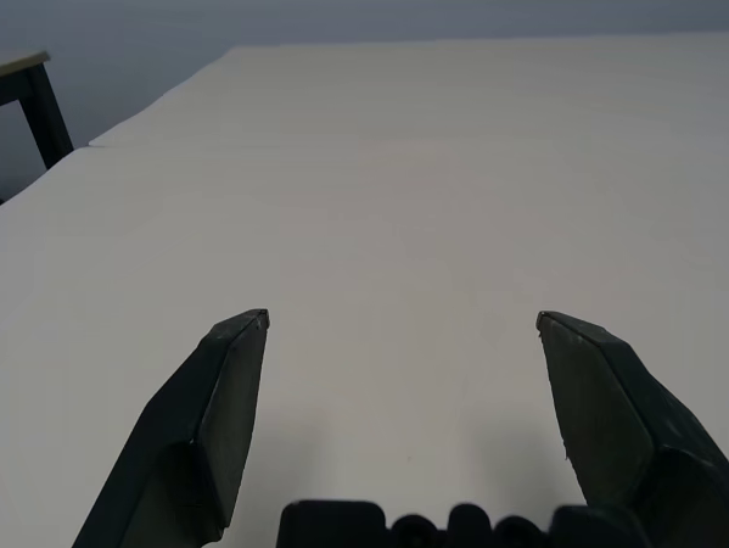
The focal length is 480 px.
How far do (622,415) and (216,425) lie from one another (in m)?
0.069

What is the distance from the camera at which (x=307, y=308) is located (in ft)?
0.722

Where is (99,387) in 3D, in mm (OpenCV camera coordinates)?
(-107, 46, 190)

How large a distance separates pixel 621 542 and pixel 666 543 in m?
0.020

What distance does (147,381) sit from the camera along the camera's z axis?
19.1 centimetres

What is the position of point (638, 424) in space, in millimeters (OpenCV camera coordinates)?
(44, 24, 77)

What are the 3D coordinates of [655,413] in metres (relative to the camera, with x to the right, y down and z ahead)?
(0.047, 0.023, 0.078)

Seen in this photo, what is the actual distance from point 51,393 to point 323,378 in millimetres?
110

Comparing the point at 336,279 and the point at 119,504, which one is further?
the point at 336,279

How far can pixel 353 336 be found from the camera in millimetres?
202

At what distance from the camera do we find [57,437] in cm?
17.1

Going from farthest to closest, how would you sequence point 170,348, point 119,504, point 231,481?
point 170,348 → point 231,481 → point 119,504

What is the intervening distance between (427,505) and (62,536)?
108mm

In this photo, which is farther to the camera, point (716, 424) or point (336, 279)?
point (336, 279)

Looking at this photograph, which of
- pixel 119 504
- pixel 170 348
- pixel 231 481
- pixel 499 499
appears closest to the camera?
pixel 119 504

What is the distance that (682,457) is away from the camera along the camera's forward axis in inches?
2.81

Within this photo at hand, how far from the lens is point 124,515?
0.061 meters

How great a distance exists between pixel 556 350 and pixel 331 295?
131 millimetres

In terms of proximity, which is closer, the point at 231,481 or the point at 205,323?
the point at 231,481

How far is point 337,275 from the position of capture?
24.0cm

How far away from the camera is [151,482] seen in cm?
6.6

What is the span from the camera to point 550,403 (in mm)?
165

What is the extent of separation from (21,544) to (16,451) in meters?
0.041
